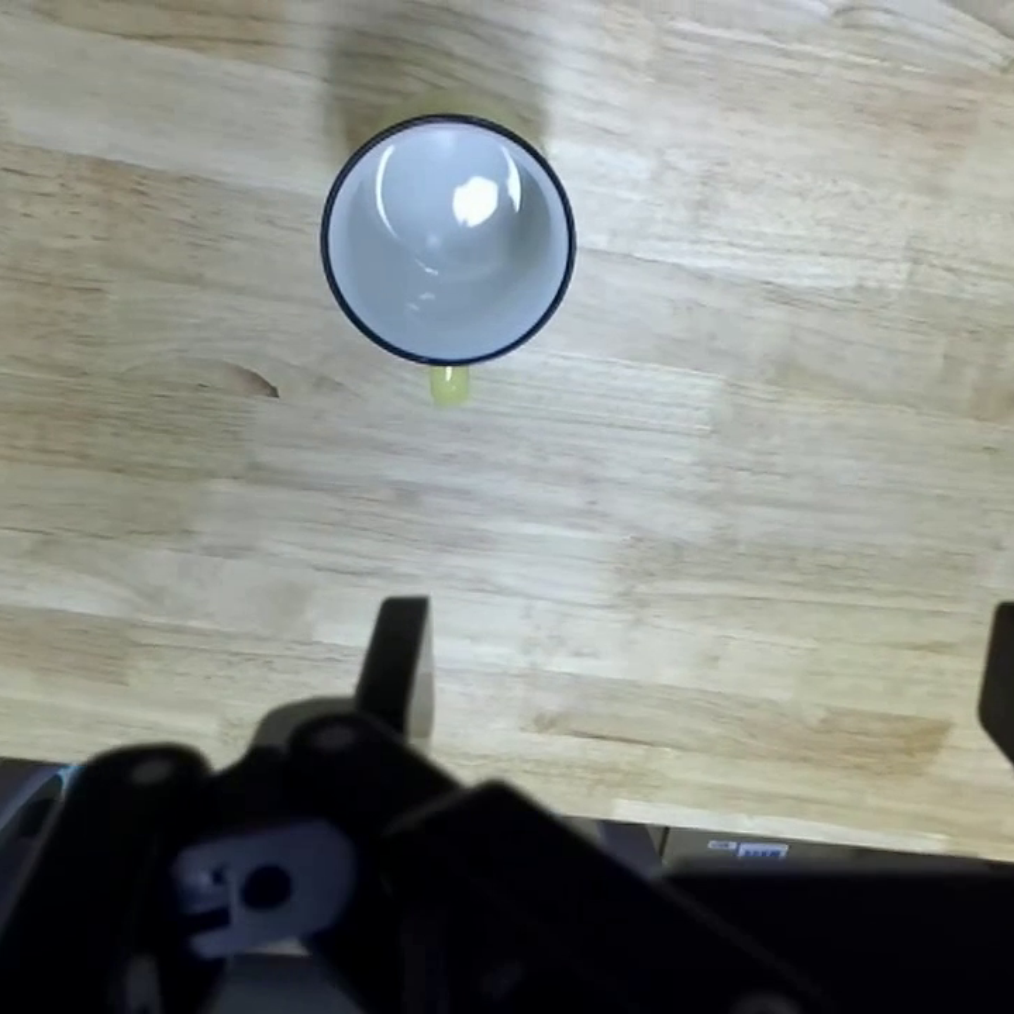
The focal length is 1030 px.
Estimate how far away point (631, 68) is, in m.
0.441
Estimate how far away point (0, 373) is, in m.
0.502
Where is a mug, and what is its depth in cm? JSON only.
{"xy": [447, 240], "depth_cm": 46.7}
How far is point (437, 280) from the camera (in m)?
0.463
